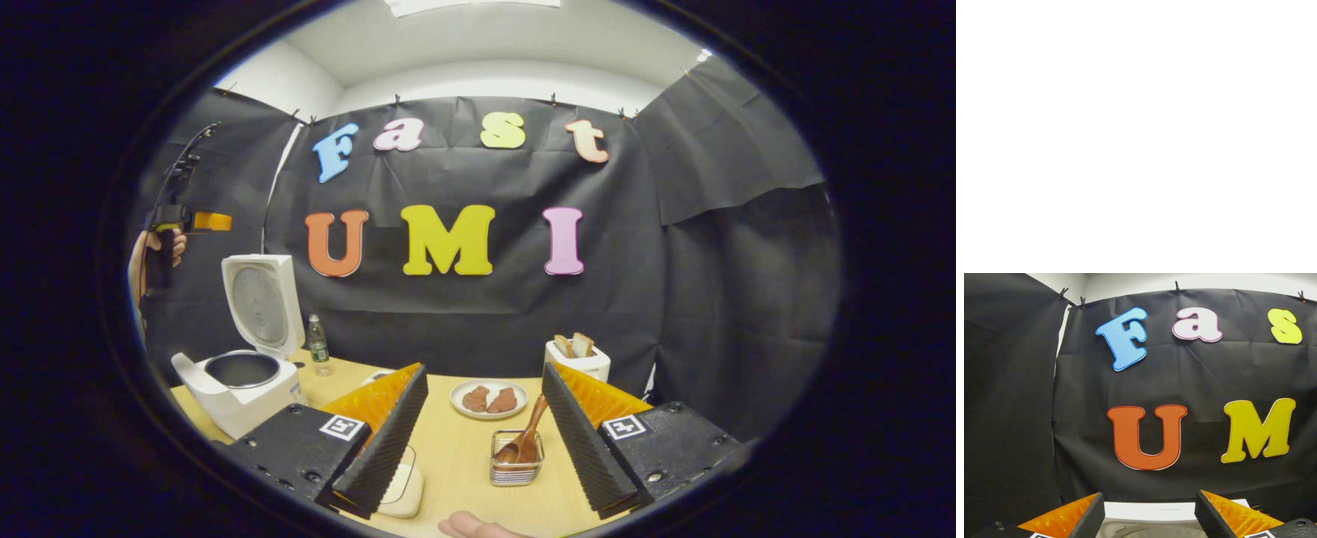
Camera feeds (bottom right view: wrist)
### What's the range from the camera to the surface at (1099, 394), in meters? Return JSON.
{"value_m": 0.826}

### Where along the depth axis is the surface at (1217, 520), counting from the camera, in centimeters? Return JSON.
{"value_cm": 8.9}

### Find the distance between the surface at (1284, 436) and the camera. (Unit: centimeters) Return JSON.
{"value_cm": 62.2}

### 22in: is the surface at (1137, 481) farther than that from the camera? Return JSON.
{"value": true}

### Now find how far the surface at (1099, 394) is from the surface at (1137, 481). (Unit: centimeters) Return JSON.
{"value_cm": 44.3}

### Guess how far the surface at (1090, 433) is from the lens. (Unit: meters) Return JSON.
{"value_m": 0.796}

